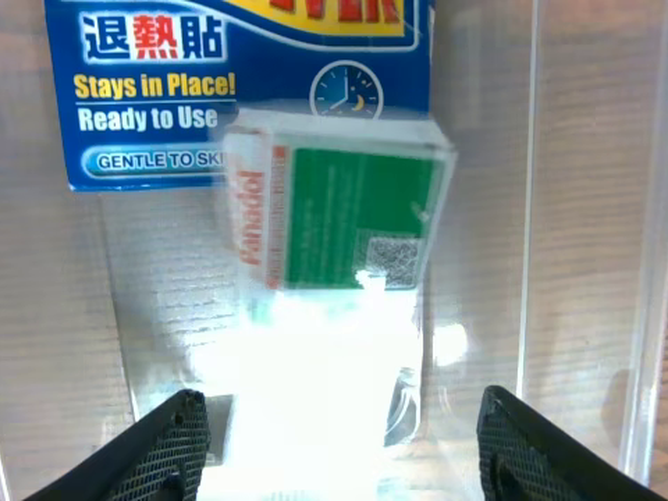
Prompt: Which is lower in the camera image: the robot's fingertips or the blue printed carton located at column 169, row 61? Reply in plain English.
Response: The robot's fingertips are lower in the camera image.

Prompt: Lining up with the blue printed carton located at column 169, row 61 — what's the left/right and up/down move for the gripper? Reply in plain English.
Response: Aiming the tool tip at the blue printed carton located at column 169, row 61 without moving forward requires 4.2 centimetres left and 6.5 centimetres up.

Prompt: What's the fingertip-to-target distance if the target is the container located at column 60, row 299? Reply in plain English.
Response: Measured from the fingertips, the container located at column 60, row 299 is 11.6 centimetres away.

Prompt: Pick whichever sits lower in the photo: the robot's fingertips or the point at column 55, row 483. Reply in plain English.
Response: The point at column 55, row 483 is lower in the photo.

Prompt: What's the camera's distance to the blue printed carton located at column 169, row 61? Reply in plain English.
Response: The camera is separated from the blue printed carton located at column 169, row 61 by 11.8 centimetres.

